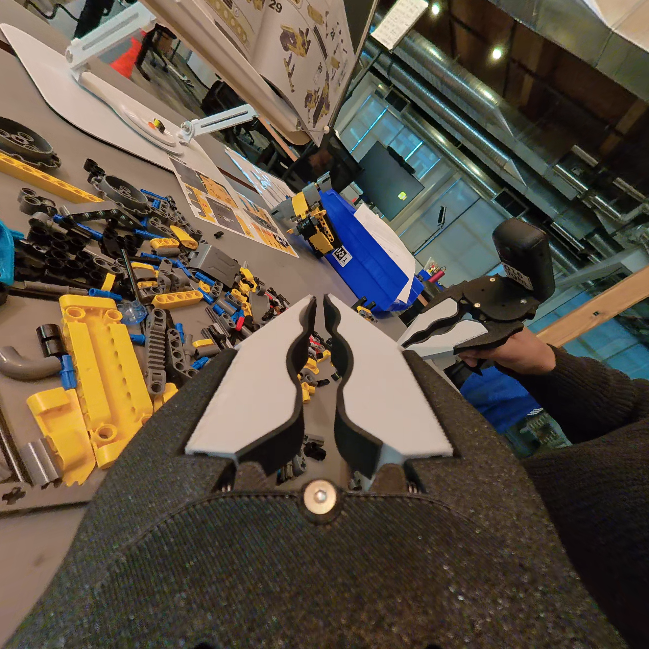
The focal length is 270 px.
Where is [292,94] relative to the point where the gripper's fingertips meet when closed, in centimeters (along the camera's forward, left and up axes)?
(17.2, 3.8, 26.0)

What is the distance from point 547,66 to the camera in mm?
3000

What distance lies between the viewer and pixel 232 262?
246 mm

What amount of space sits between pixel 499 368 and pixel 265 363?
1.190 feet

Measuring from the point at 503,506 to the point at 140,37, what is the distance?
121.79 inches

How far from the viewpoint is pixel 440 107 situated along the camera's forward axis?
15.547 feet

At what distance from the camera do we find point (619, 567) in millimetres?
175

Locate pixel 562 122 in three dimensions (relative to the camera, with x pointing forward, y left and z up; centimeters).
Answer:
(340.5, -298.2, 252.5)

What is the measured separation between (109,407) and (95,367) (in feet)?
0.063

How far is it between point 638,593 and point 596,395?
8.86 inches

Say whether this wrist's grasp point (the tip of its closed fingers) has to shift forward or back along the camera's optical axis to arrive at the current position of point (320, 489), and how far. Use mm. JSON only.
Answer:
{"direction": "back", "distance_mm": 99}

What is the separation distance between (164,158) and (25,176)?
0.633 ft

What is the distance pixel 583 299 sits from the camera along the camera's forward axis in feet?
15.451

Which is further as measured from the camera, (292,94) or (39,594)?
(292,94)

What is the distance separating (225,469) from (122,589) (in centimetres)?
2.2

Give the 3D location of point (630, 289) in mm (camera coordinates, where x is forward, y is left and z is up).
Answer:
(2168, -2440, 281)

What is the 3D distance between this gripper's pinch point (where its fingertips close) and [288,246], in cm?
33.6

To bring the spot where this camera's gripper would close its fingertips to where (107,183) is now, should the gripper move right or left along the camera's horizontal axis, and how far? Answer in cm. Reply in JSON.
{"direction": "left", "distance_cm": 16.0}

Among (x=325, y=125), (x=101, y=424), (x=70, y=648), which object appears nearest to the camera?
(x=70, y=648)

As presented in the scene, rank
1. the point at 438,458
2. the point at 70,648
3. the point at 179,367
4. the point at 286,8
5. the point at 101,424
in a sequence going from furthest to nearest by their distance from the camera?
the point at 286,8
the point at 179,367
the point at 101,424
the point at 438,458
the point at 70,648

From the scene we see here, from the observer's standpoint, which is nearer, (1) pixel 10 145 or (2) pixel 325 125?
(1) pixel 10 145

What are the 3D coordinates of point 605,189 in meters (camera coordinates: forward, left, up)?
(3.359, -3.467, 1.670)

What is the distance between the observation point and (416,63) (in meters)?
4.445

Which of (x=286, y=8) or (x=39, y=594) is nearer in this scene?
(x=39, y=594)

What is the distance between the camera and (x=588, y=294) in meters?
4.603

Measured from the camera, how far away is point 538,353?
0.325m

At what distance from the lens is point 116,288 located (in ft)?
0.532
